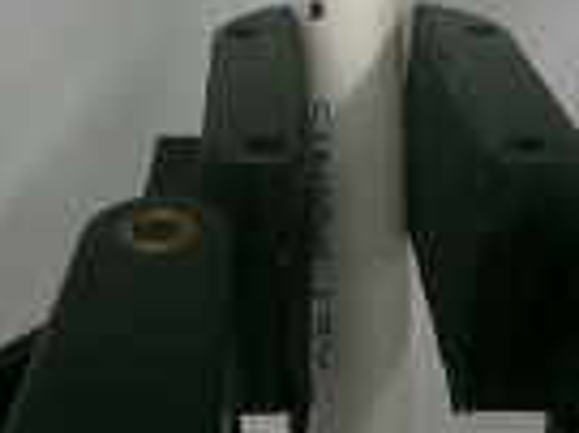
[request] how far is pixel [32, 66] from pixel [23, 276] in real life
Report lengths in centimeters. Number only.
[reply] 3.6
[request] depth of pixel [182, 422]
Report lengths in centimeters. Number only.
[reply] 5.7
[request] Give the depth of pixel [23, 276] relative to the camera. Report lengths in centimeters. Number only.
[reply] 15.2
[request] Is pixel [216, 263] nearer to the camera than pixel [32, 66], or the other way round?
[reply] pixel [216, 263]
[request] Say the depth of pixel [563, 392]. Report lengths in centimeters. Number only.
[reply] 8.3
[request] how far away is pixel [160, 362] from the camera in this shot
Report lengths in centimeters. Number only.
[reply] 6.1
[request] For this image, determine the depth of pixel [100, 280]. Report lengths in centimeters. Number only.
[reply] 6.8
